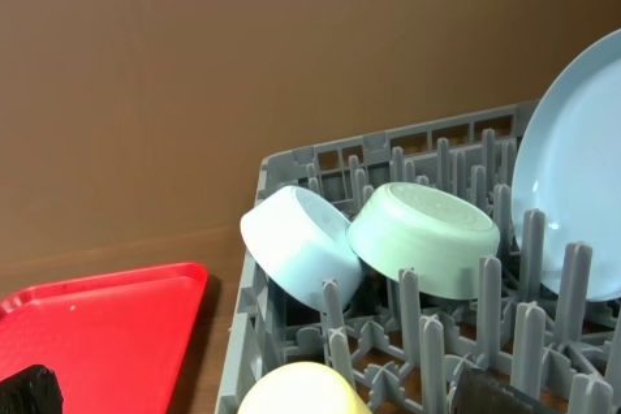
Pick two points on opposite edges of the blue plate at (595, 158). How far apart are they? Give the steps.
Physical span ≈ 18.9 cm
Opposite edges: (594, 44), (594, 300)
Span in pixels = 300 − 44 = 256 px
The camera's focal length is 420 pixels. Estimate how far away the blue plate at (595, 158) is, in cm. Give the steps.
Depth = focal length × physical span ÷ span in pixels = 420 × 18.9 ÷ 256 = 31.0 cm
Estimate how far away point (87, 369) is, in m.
0.411
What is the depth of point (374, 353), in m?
0.334
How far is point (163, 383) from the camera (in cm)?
37.1
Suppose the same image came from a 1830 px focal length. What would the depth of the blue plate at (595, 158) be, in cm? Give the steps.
Depth = focal length × physical span ÷ span in pixels = 1830 × 18.9 ÷ 256 = 135.1 cm
